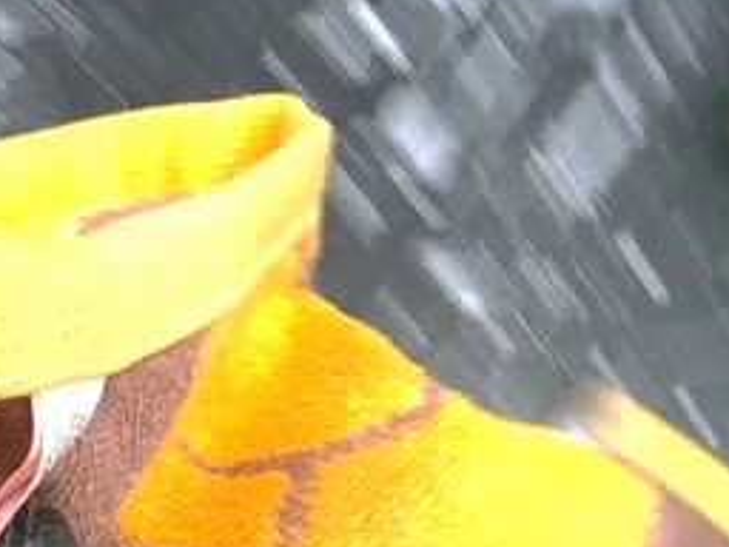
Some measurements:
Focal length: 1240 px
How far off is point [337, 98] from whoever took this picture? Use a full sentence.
Relative to the camera, point [337, 98] sits at a depth of 17.2 inches.

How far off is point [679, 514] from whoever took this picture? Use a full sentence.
Relative to the camera, point [679, 514] sits at a depth of 15.9 inches.

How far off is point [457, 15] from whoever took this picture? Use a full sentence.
Relative to the camera, point [457, 15] sits at a depth of 17.5 inches.

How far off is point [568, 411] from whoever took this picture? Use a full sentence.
Relative to the camera, point [568, 411] sits at a depth of 16.2 inches.

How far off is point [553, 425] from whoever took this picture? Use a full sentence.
Relative to the camera, point [553, 425] sits at a depth of 16.2 inches.

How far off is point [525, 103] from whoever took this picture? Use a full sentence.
Relative to the camera, point [525, 103] sits at a depth of 17.2 inches.

